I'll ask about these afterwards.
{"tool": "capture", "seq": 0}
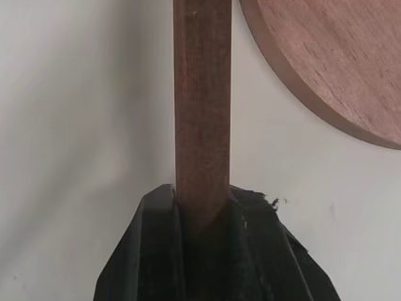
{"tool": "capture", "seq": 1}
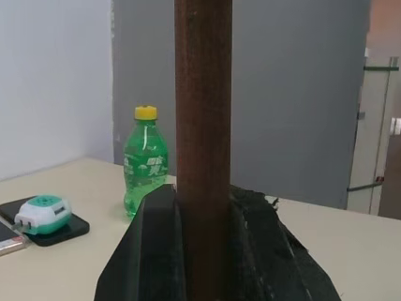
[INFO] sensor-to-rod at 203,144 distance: 3.2 inches.
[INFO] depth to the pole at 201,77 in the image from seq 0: 3.1 inches.
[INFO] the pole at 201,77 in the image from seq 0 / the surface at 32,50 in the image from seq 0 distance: 2.6 inches.
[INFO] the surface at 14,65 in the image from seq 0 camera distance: 4.5 inches.
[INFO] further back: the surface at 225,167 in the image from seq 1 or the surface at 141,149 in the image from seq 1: The surface at 141,149 in the image from seq 1.
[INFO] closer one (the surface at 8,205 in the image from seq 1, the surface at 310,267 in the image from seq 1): The surface at 310,267 in the image from seq 1.
